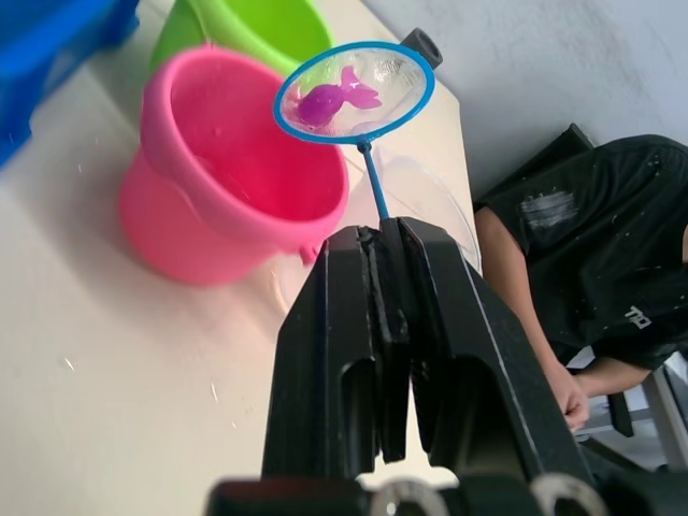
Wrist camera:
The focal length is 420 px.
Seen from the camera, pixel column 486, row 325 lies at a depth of 6 centimetres.
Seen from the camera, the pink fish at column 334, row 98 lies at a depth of 20 centimetres.
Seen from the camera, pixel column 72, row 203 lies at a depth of 22 centimetres.
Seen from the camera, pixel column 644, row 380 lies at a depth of 87 centimetres.
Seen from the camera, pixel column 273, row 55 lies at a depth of 24 centimetres.
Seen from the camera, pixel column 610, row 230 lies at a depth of 79 centimetres.
